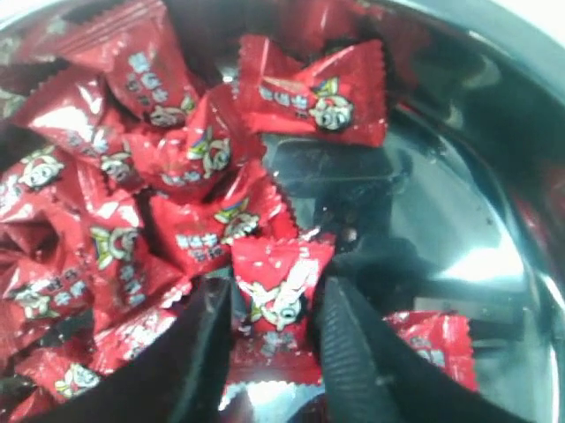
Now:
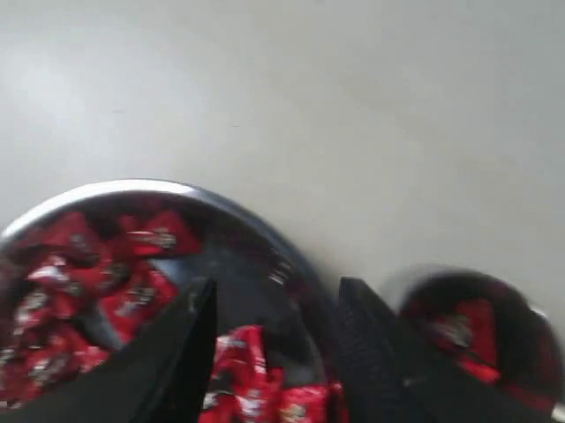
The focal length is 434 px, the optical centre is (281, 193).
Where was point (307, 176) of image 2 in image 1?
out of view
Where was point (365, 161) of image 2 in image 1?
out of view
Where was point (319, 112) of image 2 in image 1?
out of view
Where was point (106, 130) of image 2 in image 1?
out of view
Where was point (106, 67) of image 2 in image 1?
out of view
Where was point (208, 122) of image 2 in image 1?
out of view
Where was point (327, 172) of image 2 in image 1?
out of view
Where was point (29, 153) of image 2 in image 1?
out of view
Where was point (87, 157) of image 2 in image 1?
out of view
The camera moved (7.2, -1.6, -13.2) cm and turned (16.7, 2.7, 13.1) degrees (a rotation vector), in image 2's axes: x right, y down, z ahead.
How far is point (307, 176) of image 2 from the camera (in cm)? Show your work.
Match in image 1: out of view, so can't triangulate
Depth ~ 26.4 cm
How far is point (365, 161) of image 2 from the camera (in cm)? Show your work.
Match in image 1: out of view, so can't triangulate
Depth ~ 26.3 cm
